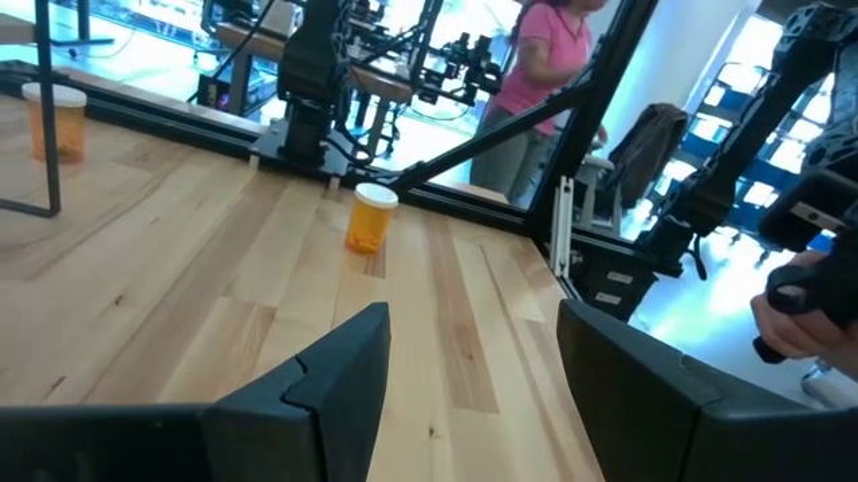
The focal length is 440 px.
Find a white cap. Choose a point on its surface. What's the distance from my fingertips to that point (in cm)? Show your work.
Where the fingertips would meet: pixel (473, 321), depth: about 11.0 cm
White cap: pixel (373, 194), depth: about 44.6 cm
Ahead = object depth - fingertip depth = 44.6 - 11.0 = 33.6 cm
Right of the fingertips: about -7.2 cm
Down from the fingertips: about -7.1 cm
Straight-line distance = sqrt(ahead^2 + right^2 + down^2) = sqrt(33.6^2 + (-7.2)^2 + (-7.1)^2) = 35.1 cm
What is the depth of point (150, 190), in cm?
43.4
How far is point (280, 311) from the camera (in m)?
0.341
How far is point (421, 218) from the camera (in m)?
0.600
